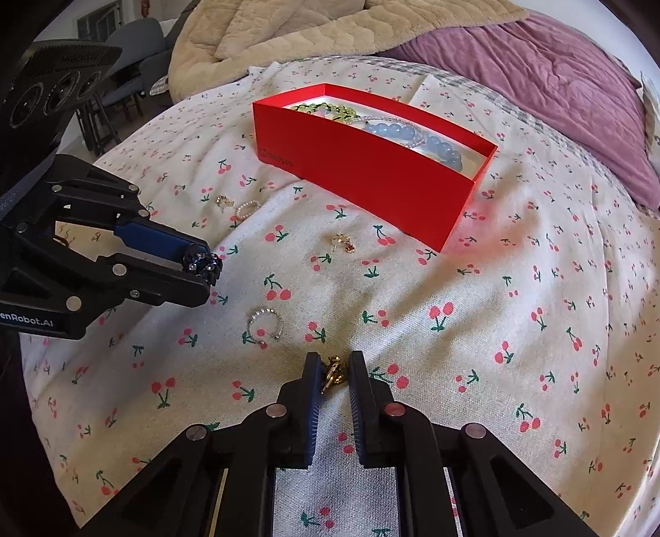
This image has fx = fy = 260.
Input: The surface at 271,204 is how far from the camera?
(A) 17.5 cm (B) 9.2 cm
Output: (A) 17.5 cm
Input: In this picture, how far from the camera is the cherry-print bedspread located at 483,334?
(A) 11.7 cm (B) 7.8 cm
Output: (A) 11.7 cm
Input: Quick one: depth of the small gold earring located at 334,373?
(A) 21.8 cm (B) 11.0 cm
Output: (B) 11.0 cm
